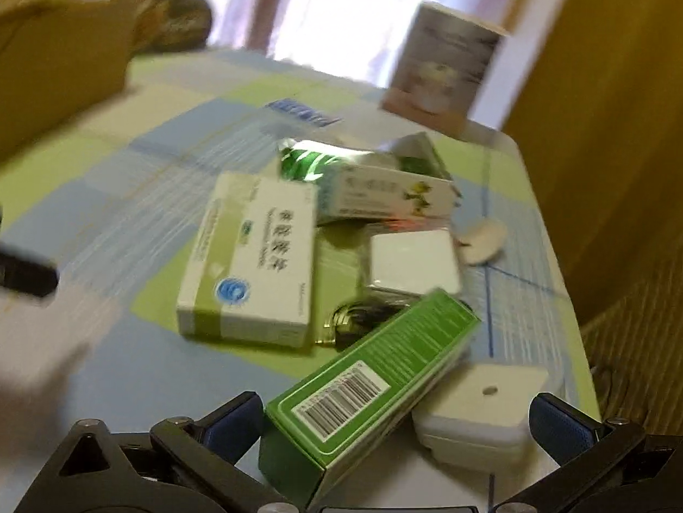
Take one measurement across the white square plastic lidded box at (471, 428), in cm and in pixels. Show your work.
Physical span ≈ 5.3 cm
Edges: (460, 468), (489, 363)
Apparent span = sqrt((489 - 460)^2 + (468 - 363)^2) = 109 px
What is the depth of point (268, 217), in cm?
23.4
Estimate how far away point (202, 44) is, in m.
0.56
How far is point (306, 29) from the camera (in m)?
1.26
